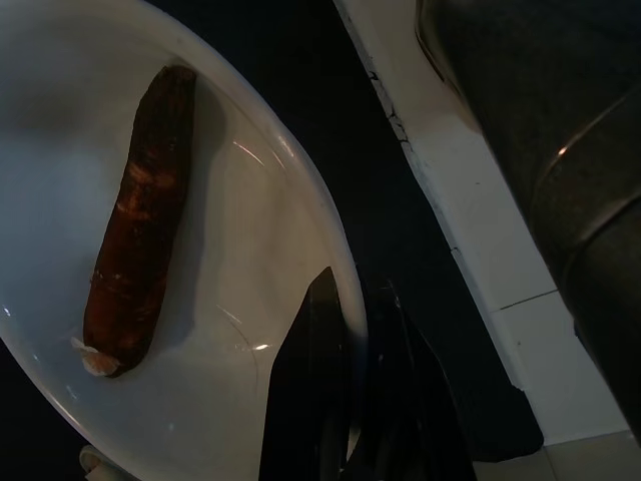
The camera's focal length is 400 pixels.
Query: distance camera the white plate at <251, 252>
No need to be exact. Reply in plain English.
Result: The camera's distance to the white plate at <251, 252> comes out to 5 inches.
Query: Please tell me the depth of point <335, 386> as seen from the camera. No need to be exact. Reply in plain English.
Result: From where the picture was taken, point <335, 386> is about 3 inches away.
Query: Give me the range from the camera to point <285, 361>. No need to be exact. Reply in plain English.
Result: Looking through the camera, point <285, 361> is about 3 inches away.
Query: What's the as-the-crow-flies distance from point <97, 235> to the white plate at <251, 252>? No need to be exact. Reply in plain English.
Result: distance from point <97, 235> to the white plate at <251, 252> is roughly 3 inches
